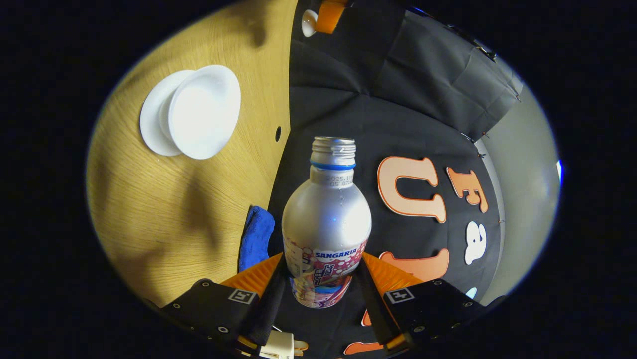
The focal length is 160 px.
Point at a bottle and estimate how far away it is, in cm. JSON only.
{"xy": [326, 221], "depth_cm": 8.2}
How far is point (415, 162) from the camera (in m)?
0.597
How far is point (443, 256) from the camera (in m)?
0.404
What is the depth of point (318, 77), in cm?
56.4
